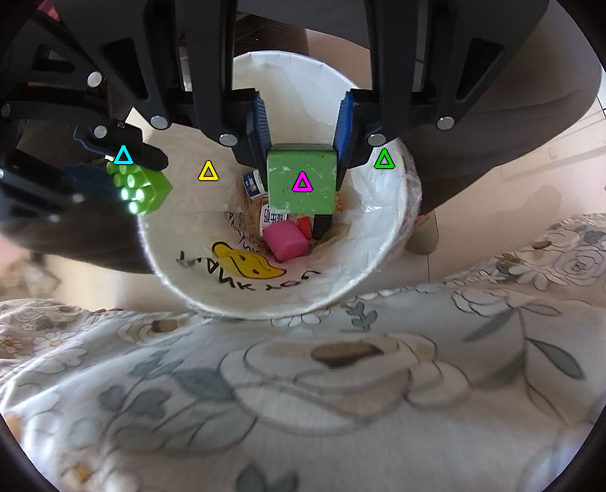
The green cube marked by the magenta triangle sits nine centimetres from the camera.
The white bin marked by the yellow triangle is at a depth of twenty-seven centimetres.
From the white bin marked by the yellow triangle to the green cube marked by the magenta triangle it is twenty-two centimetres.
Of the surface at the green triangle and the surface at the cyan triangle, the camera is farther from the surface at the green triangle.
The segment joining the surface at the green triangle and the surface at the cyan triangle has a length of eighteen centimetres.
